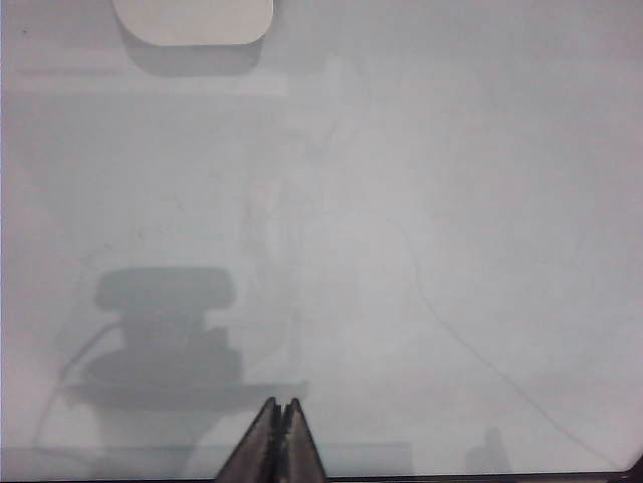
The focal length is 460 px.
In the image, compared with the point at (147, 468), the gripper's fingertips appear higher.
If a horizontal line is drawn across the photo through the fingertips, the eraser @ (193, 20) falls above it.
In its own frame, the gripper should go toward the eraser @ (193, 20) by 4.7 cm left and 6.1 cm up.
